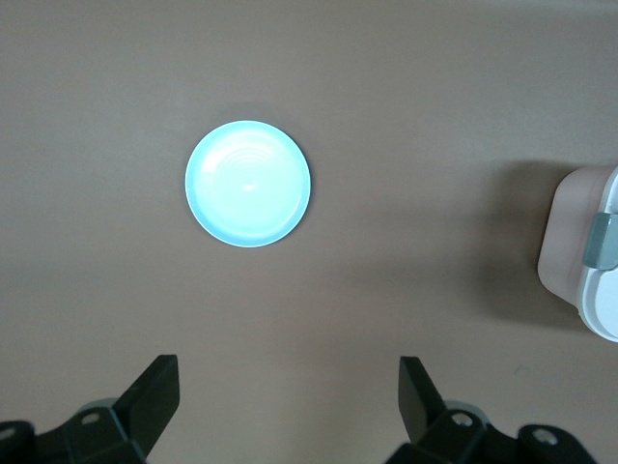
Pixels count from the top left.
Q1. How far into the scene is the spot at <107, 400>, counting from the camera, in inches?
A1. 24.7

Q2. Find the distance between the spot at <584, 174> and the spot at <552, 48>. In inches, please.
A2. 7.6

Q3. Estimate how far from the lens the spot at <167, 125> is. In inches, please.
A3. 22.0

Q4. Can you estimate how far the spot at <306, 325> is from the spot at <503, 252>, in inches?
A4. 13.0

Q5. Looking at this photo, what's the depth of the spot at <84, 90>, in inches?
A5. 21.8

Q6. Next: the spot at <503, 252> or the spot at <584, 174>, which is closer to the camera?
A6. spot at <584, 174>

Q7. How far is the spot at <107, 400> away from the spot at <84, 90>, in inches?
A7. 19.7

